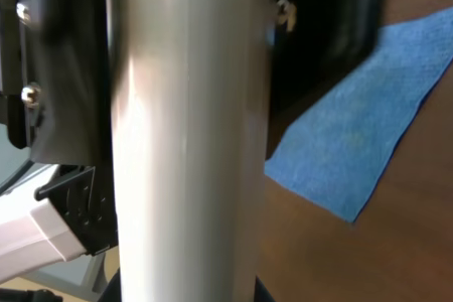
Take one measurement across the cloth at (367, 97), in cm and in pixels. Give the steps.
True span ≈ 30.4 cm
Edges: (306, 198), (415, 20)
Span in pixels = sqrt((415 - 306)^2 + (198 - 20)^2) = 209 px
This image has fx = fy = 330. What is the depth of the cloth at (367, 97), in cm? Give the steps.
Depth = focal length * true span / span in pixels = 330 * 30.4 / 209 = 48.0 cm
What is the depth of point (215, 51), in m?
0.05
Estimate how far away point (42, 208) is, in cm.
22.5
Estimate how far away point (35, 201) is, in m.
0.23
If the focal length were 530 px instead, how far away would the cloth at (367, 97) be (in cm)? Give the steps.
Depth = focal length * true span / span in pixels = 530 * 30.4 / 209 = 77.1 cm
